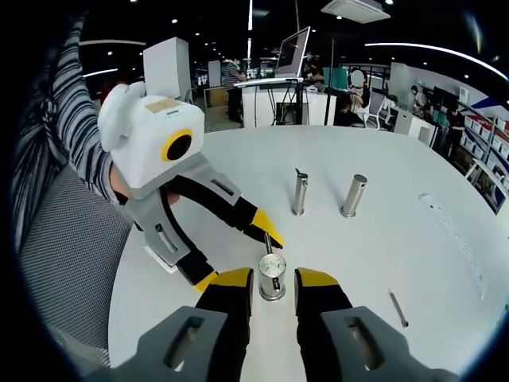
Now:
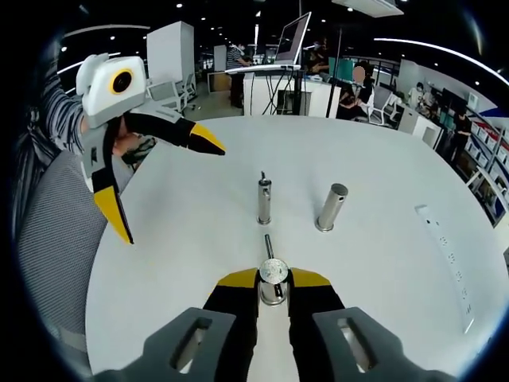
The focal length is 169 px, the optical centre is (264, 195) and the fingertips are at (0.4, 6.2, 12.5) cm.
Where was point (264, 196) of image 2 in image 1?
[301, 188]
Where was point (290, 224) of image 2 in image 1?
[320, 213]
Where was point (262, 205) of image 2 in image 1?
[297, 197]
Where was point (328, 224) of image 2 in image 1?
[352, 210]
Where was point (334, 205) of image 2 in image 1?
[357, 192]
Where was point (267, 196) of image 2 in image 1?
[304, 187]
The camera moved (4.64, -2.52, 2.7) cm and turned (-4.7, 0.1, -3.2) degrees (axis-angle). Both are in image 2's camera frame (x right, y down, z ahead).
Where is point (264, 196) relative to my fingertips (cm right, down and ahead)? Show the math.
Match in image 1: (301, 188)
Lens distortion: small
With the camera's turn undone = (301, 188) rotated by (4.7, -0.1, 3.2) degrees = (302, 176)
Disparity in x = 302 - 264 = 38 px
Pixels from centre = 302 - 264 = 38 px
Depth = (focal length * move right - pixels from centre * move ahead) / disparity = (169 * 4.64 - 38 * 2.7) / 38 = (784.16 - 102.6) / 38 = 681.56 / 38 = 17.9 cm
Right of the camera = (x - centre x) * depth / focal length = (264 - 264) * 17.9 / 169 = 0.0 cm
Down from the camera = (y - centre y) * depth / focal length = (196 - 195) * 17.9 / 169 = 0.1 cm
Offset = (right, down, depth) - fingertips = (0.0, 0.1, 17.9) - (0.4, 6.2, 12.5) = (-0.4, -6.1, 5.4) cm
Between the fingers? no
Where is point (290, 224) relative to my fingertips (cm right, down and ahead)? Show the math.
Match in image 1: (320, 213)
Lens distortion: small
With the camera's turn undone = (320, 213) rotated by (4.7, -0.1, 3.2) degrees = (319, 202)
Disparity in x = 319 - 290 = 29 px
Pixels from centre = 319 - 264 = 55 px
Depth = (focal length * move right - pixels from centre * move ahead) / disparity = (169 * 4.64 - 55 * 2.7) / 29 = (784.16 - 148.5) / 29 = 635.66 / 29 = 21.9 cm
Right of the camera = (x - centre x) * depth / focal length = (290 - 264) * 21.9 / 169 = 3.4 cm
Down from the camera = (y - centre y) * depth / focal length = (224 - 195) * 21.9 / 169 = 3.8 cm
Offset = (right, down, depth) - fingertips = (3.4, 3.8, 21.9) - (0.4, 6.2, 12.5) = (3.0, -2.4, 9.4) cm
Between the fingers? no
